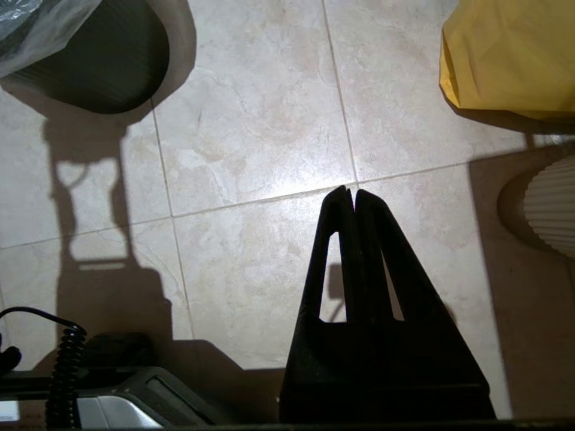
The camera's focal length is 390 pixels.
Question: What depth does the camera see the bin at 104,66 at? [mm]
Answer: 530 mm

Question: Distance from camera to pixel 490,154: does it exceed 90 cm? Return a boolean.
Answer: False

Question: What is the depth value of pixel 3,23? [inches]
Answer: 15.3 in

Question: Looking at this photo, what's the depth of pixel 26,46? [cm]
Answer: 41.2 cm

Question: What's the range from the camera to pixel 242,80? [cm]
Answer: 64.2 cm

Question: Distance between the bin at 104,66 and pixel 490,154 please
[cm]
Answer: 57.2 cm

